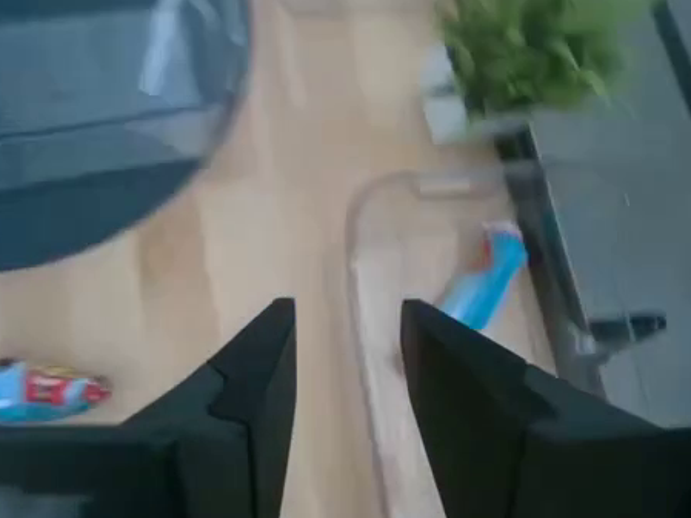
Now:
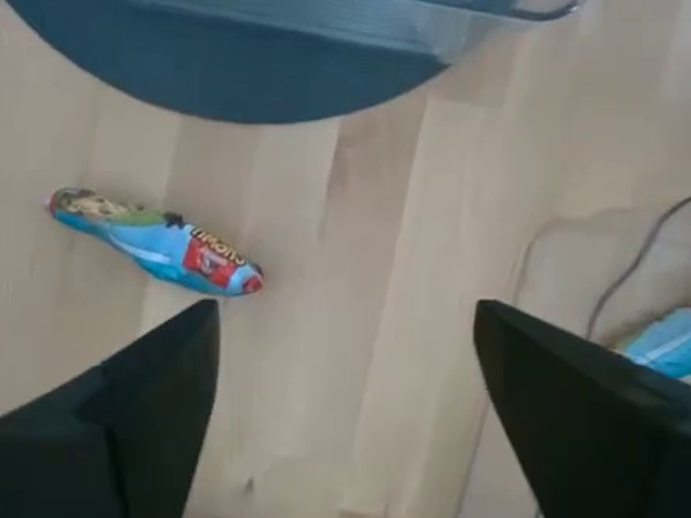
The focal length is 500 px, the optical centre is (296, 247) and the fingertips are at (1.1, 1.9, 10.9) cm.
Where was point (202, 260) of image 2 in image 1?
[37, 389]
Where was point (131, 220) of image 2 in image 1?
out of view
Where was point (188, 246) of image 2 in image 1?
[25, 382]
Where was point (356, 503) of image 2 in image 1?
out of view
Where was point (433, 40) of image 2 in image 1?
[178, 146]
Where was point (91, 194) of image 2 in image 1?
out of view
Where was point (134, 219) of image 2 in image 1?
out of view
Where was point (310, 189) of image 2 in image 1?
[126, 297]
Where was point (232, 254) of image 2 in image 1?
[66, 373]
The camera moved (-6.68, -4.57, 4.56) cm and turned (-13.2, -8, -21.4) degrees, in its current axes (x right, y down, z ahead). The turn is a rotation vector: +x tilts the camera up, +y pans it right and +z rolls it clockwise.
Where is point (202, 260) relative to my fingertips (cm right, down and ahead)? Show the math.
Same point in image 1: (37, 389)
Lens distortion: small
With the camera's turn undone = (37, 389) rotated by (13.2, 8, 21.4) degrees = (112, 185)
Disparity in x = 112 - 202 = -90 px
Pixels from centre = 112 - 296 = -184 px
Depth = (focal length × move right - pixels from centre × move ahead) / disparity = (500 × (-6.68) - (-184) × 4.56) / (-90) = (-3340 - (-839.04)) / (-90) = -2500.96 / (-90) = 27.8 cm
Right of the camera = (x - centre x) × depth / focal length = (202 - 296) × 27.8 / 500 = -5.2 cm
Down from the camera = (y - centre y) × depth / focal length = (260 - 247) × 27.8 / 500 = 0.7 cm
Offset = (right, down, depth) - fingertips = (-5.2, 0.7, 27.8) - (1.1, 1.9, 10.9) = (-6.3, -1.2, 16.9) cm
If I closed now, would that point be between the fingertips? no
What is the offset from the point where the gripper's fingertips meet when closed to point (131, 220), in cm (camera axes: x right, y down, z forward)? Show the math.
Same point in image 1: out of view, so can't triangulate
Depth by eye ≈ 27.1 cm
Right of the camera = (x - centre x) × depth / focal length = (131 - 296) × 27.1 / 500 = -8.9 cm
Down from the camera = (y - centre y) × depth / focal length = (220 - 247) × 27.1 / 500 = -1.5 cm
Offset = (right, down, depth) - fingertips = (-8.9, -1.5, 27.1) - (1.1, 1.9, 10.9) = (-10.0, -3.4, 16.2) cm
If I closed now, would that point be between the fingertips? no
